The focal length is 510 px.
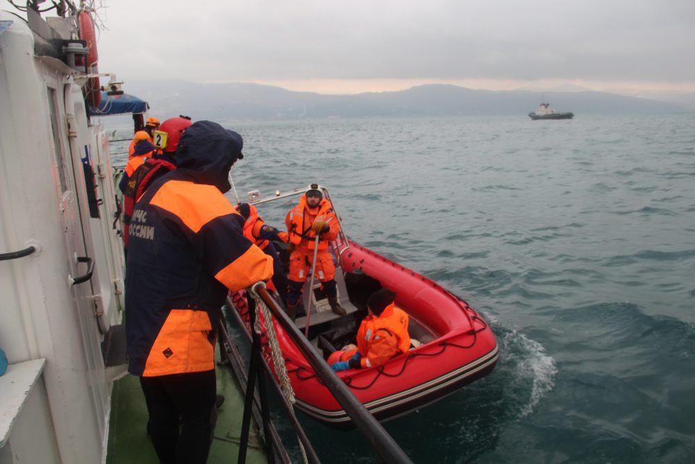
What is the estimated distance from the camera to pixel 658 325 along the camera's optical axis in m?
5.98

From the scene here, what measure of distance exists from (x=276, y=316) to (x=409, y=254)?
821cm

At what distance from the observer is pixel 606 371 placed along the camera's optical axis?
5.08m

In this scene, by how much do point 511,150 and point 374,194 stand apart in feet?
57.0

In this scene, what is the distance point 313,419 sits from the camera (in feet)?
13.3

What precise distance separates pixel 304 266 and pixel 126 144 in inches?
1292

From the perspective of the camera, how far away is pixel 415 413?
14.1 feet

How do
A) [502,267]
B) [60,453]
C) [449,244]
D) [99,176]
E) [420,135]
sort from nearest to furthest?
[60,453]
[99,176]
[502,267]
[449,244]
[420,135]

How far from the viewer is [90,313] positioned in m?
2.15

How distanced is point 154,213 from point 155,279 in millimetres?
212

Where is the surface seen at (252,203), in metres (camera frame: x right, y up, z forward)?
(-1.06, 0.32, 5.69)

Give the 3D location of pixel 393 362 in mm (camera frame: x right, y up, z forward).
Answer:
(353, -991, 3869)

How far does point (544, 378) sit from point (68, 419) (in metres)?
4.41

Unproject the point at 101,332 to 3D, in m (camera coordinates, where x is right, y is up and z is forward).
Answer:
(-1.18, -0.49, 2.44)

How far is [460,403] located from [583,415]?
1.06m

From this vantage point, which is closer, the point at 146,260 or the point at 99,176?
the point at 146,260

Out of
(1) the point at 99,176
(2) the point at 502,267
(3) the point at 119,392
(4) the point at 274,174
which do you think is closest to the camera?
(3) the point at 119,392

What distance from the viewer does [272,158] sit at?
2769cm

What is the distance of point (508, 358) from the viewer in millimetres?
5207

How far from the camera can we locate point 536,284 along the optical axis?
7.55 meters

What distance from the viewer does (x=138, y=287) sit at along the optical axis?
166cm

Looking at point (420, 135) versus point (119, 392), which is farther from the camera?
point (420, 135)

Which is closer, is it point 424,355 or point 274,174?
point 424,355
